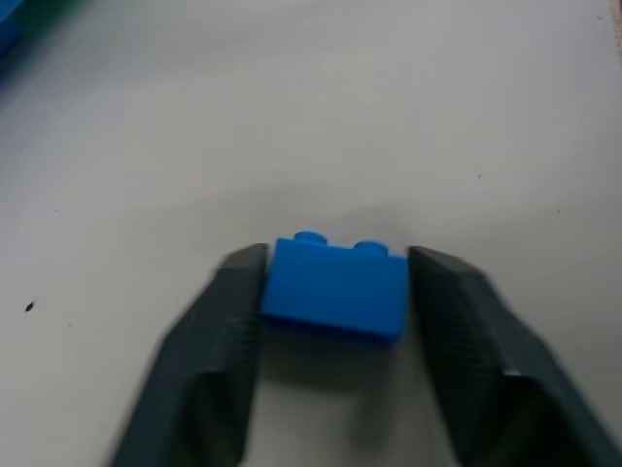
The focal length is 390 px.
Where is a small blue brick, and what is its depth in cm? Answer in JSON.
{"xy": [335, 288], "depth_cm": 8.9}
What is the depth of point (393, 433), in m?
0.085
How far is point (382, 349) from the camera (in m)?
0.090
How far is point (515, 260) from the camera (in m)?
0.098
